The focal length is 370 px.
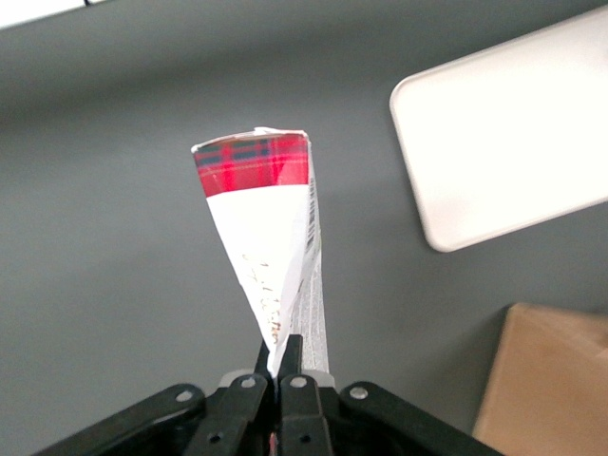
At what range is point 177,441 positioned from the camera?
4.18 inches

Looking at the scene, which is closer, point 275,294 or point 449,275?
point 275,294

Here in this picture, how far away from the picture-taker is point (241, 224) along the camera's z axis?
0.467 ft

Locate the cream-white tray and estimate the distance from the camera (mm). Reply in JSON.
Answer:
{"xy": [513, 123], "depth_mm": 542}

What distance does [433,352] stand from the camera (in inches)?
23.83

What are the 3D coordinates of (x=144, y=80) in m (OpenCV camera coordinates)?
(-0.232, -0.219, 0.524)

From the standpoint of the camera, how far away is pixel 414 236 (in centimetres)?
57.0

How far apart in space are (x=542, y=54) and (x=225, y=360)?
0.666 m

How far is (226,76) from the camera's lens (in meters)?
0.526

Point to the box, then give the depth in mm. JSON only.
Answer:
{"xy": [261, 209], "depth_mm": 143}

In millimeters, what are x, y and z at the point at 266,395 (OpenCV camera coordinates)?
(-12, 50, 112)

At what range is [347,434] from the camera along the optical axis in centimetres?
10.7

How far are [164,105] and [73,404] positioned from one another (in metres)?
0.507

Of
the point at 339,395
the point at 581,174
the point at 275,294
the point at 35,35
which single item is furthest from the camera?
the point at 581,174

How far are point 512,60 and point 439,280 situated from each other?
341 mm

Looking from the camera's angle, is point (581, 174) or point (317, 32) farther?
point (581, 174)

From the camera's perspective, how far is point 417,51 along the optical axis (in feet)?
1.722

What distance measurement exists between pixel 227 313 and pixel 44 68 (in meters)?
0.440

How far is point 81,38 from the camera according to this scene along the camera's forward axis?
1.683 ft
